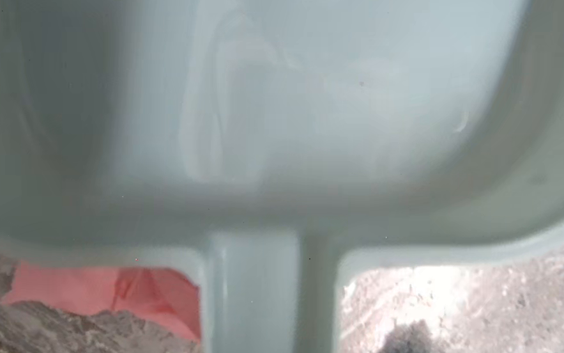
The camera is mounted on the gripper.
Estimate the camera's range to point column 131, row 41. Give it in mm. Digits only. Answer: 93
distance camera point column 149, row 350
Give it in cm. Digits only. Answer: 14.1
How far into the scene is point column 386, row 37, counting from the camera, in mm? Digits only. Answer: 91
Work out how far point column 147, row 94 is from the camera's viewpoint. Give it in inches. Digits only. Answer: 3.7
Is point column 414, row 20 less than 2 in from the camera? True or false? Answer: false
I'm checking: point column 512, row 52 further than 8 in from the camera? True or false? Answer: false
